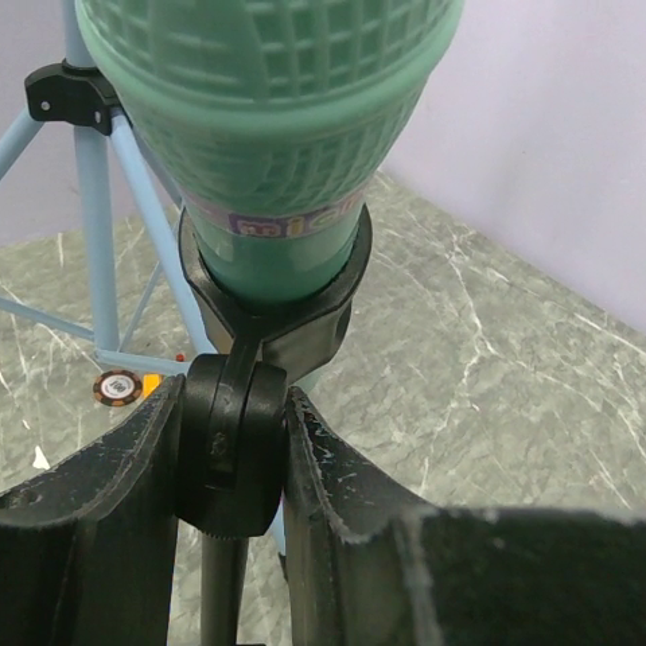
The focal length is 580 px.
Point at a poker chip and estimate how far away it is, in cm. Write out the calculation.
Location: (117, 389)
Edge pixels: (93, 388), (141, 388)
Span in the image = 141 - 93 = 48 px
Physical span ≈ 4.2 cm
Depth = focal length * physical span / span in the image = 580 * 4.2 / 48 = 50.8 cm
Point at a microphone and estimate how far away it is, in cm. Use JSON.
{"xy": [268, 86], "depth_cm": 6.1}
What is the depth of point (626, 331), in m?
0.63
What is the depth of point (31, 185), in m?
0.61
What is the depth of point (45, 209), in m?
0.63
